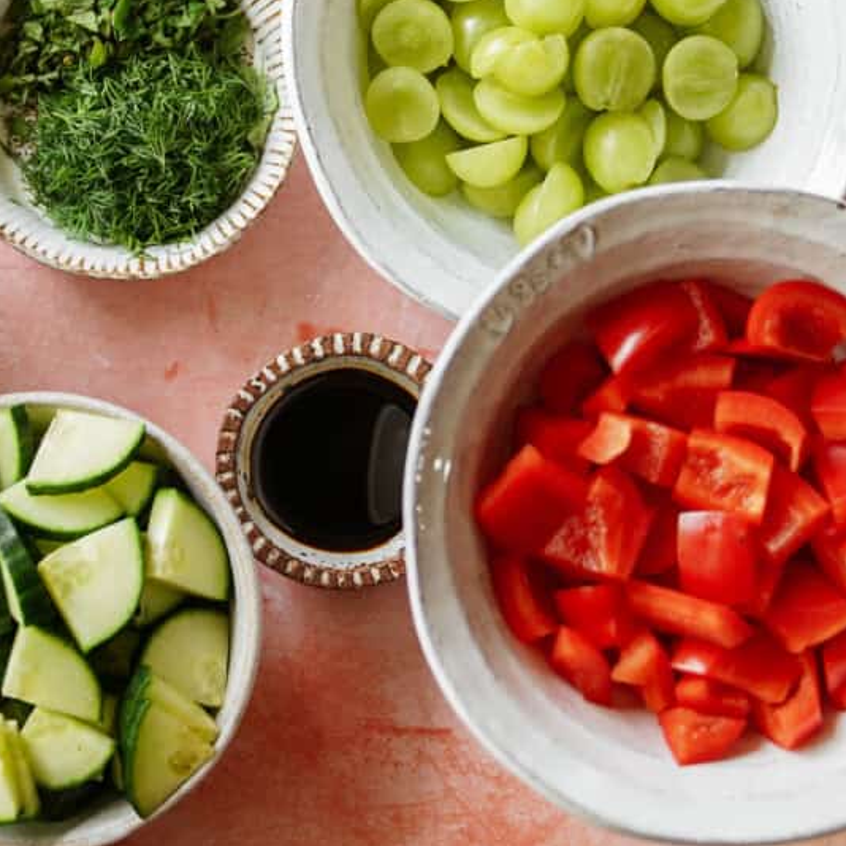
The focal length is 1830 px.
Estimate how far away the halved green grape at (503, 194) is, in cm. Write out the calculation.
Edge pixels: (465, 201), (544, 173)
Real span ≈ 2.6 cm
Span in the image = √((544 − 465)² + (201 − 173)²) = 84 px
Depth = focal length × real span / span in the image = 1830 × 2.6 / 84 = 56.6 cm
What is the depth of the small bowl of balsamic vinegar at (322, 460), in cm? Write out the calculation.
Edge pixels: (333, 332), (332, 590)
Real span ≈ 8.4 cm
Span in the image = √((333 − 332)² + (590 − 332)²) = 258 px
Depth = focal length × real span / span in the image = 1830 × 8.4 / 258 = 59.6 cm
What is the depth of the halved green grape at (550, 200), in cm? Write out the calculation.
Edge pixels: (512, 228), (583, 179)
Real span ≈ 2.6 cm
Span in the image = √((583 − 512)² + (228 − 179)²) = 86 px
Depth = focal length × real span / span in the image = 1830 × 2.6 / 86 = 55.3 cm
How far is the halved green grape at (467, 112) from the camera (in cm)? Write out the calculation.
Edge pixels: (441, 72), (487, 142)
Real span ≈ 2.5 cm
Span in the image = √((487 − 441)² + (142 − 72)²) = 84 px
Depth = focal length × real span / span in the image = 1830 × 2.5 / 84 = 54.5 cm
